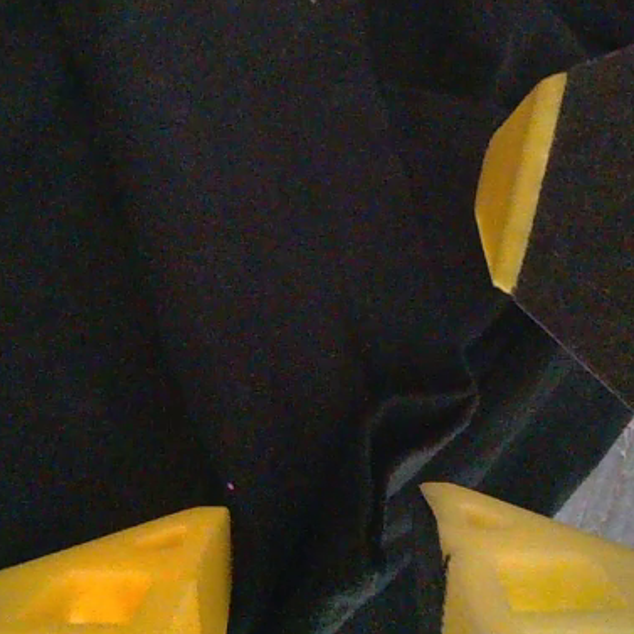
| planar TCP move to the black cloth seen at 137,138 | left 0.04 meters; up 0.04 meters |
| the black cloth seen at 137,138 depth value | 0.13 meters |
